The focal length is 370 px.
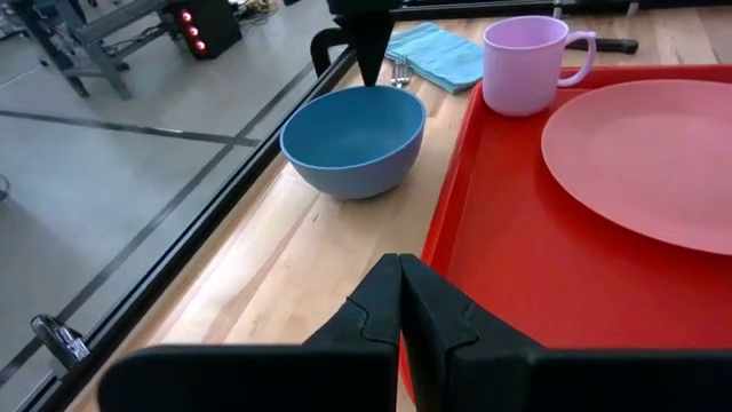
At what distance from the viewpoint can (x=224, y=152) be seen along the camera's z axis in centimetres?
226.1

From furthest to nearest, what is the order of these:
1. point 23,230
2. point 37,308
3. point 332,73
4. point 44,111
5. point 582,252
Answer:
point 44,111 > point 23,230 > point 37,308 > point 332,73 > point 582,252

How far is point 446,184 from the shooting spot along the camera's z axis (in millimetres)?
366

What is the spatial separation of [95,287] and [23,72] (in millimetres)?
3967

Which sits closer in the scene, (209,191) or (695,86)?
(695,86)

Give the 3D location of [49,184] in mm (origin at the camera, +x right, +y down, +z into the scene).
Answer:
(-2063, -159, 2368)

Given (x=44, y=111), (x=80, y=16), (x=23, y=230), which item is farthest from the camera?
(x=44, y=111)

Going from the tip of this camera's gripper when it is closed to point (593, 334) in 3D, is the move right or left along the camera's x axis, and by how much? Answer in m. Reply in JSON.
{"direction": "right", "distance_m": 0.149}

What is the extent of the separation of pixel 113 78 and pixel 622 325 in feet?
13.12

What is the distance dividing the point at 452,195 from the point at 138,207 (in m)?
2.14

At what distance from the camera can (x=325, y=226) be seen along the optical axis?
388 millimetres

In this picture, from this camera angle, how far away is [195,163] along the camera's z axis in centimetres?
224.8

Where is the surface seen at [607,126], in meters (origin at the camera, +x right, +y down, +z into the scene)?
(0.265, -0.092, 0.406)

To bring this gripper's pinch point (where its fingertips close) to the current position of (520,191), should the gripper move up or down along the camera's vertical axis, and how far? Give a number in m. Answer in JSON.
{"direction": "up", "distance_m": 0.037}

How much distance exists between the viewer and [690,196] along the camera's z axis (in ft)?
1.06

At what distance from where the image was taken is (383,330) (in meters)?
0.06

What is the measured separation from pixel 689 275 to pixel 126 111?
11.850ft

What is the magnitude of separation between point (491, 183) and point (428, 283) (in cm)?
32.2

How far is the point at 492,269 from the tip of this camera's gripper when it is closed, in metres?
0.23

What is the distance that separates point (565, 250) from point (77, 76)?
4.30 m

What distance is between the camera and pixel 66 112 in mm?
3182

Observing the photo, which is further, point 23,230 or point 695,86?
point 23,230

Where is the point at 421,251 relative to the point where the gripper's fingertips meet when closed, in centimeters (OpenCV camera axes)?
(3.9, 1.9, 23.3)

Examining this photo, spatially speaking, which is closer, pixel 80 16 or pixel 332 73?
pixel 332 73

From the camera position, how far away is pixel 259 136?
7.622 ft

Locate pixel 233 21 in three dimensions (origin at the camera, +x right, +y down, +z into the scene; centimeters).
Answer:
(-134.5, -187.7, 366.6)

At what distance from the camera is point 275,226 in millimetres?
401
